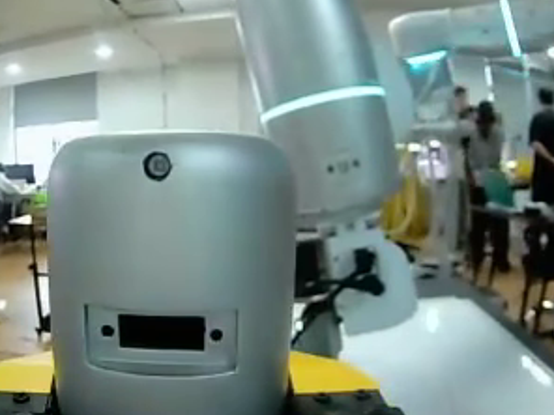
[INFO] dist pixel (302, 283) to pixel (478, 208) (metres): 2.52
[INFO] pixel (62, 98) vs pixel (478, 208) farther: pixel (62, 98)
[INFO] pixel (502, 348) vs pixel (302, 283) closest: pixel (302, 283)
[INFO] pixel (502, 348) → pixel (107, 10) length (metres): 4.06
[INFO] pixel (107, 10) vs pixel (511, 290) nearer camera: pixel (511, 290)
